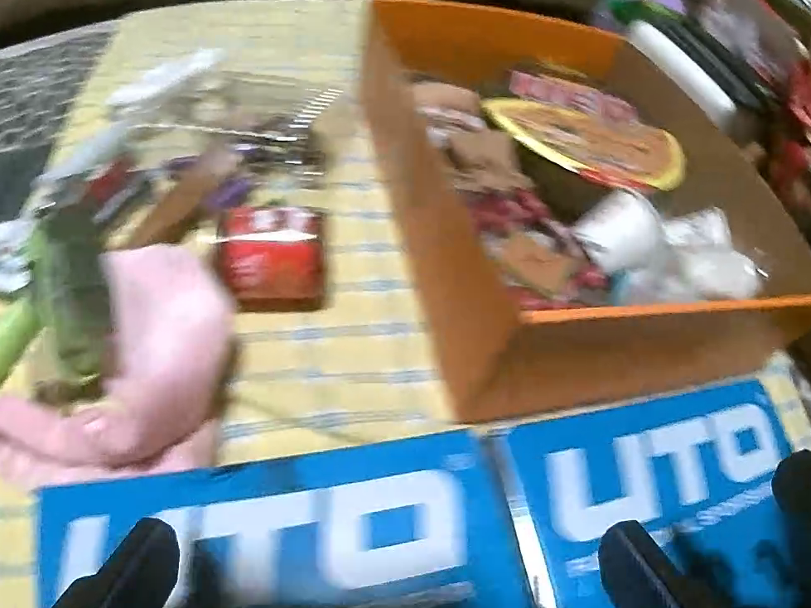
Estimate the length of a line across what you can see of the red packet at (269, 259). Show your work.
Real size ≈ 5.5 cm
Edges: (214, 259), (325, 259)
Apparent size = 325 - 214 = 111 px
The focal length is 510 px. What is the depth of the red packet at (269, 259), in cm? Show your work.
Distance from the camera = focal length * real size / apparent size = 510 * 5.5 / 111 = 25.3 cm
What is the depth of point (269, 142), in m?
0.32
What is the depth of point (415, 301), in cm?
28.5
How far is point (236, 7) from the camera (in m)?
0.47
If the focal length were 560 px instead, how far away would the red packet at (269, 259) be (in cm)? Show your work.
Distance from the camera = focal length * real size / apparent size = 560 * 5.5 / 111 = 27.7 cm
